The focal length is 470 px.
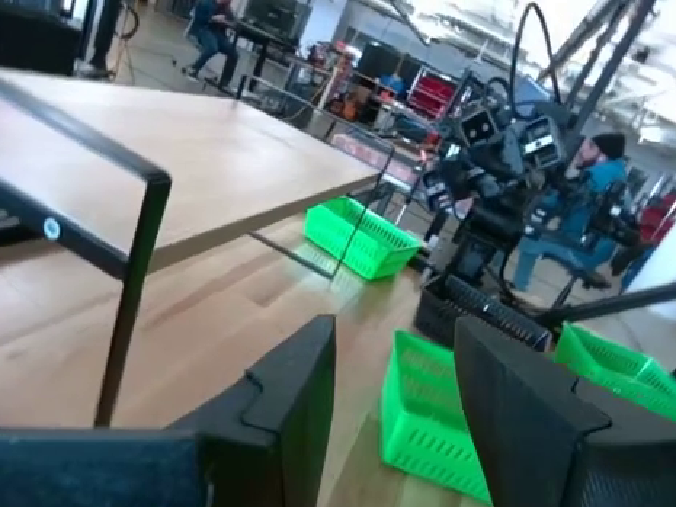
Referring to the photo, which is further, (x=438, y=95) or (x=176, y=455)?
(x=438, y=95)

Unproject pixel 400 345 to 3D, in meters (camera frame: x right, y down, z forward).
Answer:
(0.054, 0.078, 0.401)

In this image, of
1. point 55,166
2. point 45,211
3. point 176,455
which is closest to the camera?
point 176,455

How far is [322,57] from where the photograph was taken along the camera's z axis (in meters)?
3.293

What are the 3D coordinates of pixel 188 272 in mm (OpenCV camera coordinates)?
(-148, 19, 476)

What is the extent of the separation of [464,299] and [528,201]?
0.505 ft

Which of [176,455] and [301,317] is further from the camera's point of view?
[301,317]

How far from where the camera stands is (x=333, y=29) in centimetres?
336.3

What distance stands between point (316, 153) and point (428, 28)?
326.7 centimetres

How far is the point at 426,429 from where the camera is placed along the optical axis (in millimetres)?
323

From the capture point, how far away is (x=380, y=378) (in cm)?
44.3

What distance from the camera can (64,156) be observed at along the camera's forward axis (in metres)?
0.227

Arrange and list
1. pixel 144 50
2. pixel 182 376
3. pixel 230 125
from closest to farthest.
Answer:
pixel 182 376 → pixel 230 125 → pixel 144 50

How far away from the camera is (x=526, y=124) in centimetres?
57.0

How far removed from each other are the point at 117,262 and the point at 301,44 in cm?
346.2

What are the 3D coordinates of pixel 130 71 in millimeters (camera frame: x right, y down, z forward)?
(-1356, -1189, 3139)

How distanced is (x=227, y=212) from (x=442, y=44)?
137.02 inches

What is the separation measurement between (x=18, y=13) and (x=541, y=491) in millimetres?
3229

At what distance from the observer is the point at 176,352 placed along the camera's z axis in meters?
0.364

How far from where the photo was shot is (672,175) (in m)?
3.276

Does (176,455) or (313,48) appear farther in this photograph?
(313,48)

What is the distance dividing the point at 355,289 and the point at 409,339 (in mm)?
199

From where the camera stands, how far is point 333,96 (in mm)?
3329
